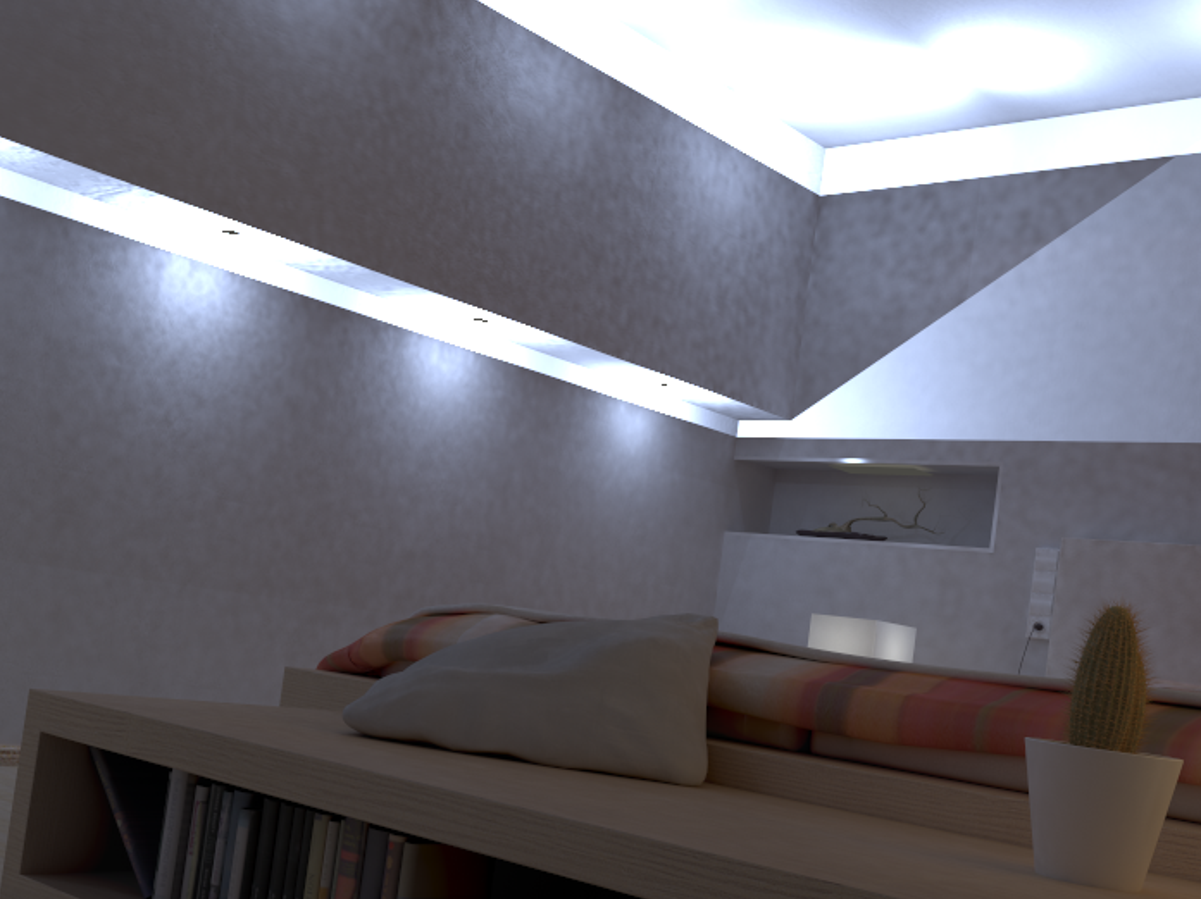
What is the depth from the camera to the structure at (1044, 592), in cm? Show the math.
Edge pixels: (1047, 547), (1037, 637)
True size across the line of sight: about 28.4 cm
Apparent size = sqrt((1047 - 1037)^2 + (637 - 547)^2) = 91 px
Focal length: about 1530 px
Distance = focal length * true size / apparent size = 1530 * 28.4 / 91 = 477.5 cm
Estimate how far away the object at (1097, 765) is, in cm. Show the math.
Edge pixels: (1131, 608), (1043, 875)
True size across the line of sight: about 27.8 cm
Apparent size = sqrt((1131 - 1043)^2 + (875 - 608)^2) = 281 px
Distance = focal length * true size / apparent size = 1530 * 27.8 / 281 = 151.4 cm
